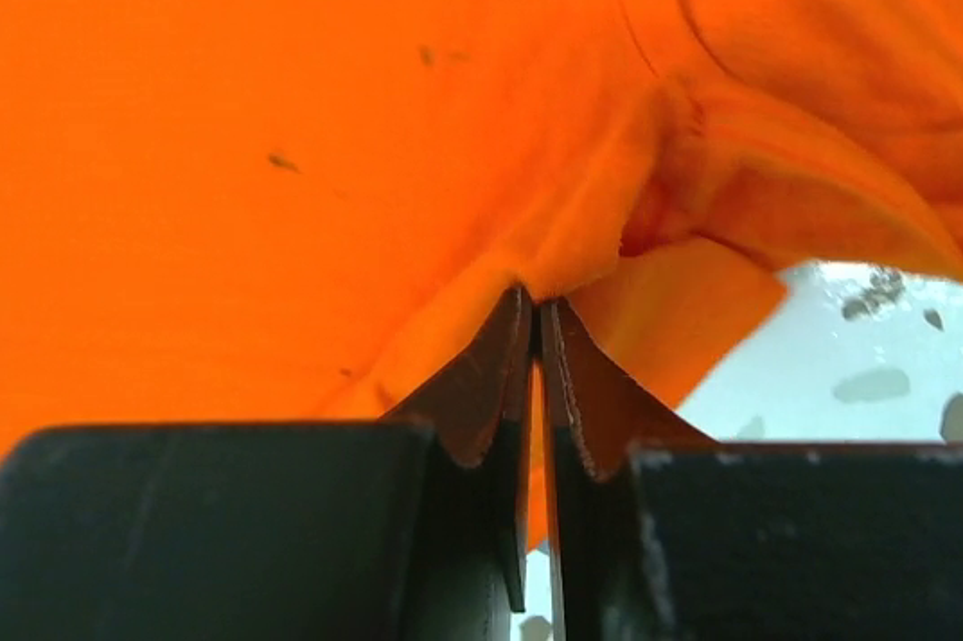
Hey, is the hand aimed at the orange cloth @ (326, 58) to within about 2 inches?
No.
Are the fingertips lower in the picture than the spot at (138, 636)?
No.
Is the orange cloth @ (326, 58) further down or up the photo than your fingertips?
Up.
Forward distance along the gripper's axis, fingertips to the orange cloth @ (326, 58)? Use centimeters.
About 10 centimeters.
